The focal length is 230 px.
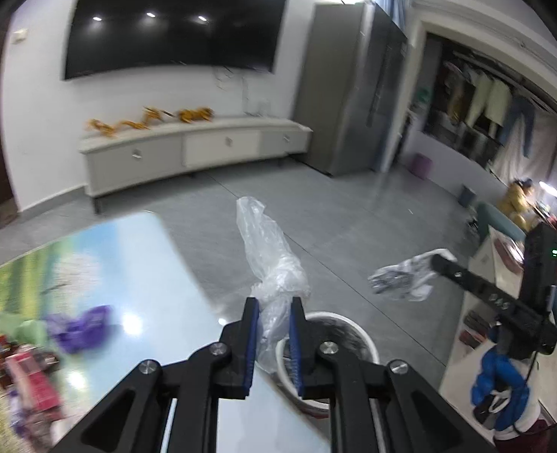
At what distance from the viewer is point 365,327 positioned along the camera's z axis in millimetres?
811

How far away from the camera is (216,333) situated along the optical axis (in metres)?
0.25

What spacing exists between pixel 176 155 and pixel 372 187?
5.777ft

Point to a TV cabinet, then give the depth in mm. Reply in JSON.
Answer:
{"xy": [186, 147], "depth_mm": 1298}

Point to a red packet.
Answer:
(35, 382)

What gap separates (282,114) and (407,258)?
5.454 ft

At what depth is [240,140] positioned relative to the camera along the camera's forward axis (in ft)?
5.09

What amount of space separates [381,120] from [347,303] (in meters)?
2.08

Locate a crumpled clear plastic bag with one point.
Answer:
[267,253]

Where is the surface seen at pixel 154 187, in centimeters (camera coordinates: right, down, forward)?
(-81.7, -26.8, 136.6)

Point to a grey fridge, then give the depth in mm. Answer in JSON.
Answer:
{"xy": [349, 87], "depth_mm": 1597}

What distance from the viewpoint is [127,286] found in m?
0.27

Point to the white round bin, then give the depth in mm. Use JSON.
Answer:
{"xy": [356, 338], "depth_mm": 490}

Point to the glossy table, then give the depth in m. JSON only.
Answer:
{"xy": [156, 276], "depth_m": 0.298}

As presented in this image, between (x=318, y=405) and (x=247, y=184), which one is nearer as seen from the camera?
(x=318, y=405)

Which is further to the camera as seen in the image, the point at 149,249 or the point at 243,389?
the point at 149,249

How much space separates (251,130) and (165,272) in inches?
57.92

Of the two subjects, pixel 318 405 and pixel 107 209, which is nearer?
pixel 318 405

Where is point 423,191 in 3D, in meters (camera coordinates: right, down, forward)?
(1.867, -0.477, 2.564)

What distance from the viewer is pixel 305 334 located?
0.08m

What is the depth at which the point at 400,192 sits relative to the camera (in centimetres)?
224.9

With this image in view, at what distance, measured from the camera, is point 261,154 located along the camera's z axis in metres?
1.77

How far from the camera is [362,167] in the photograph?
7.877 feet
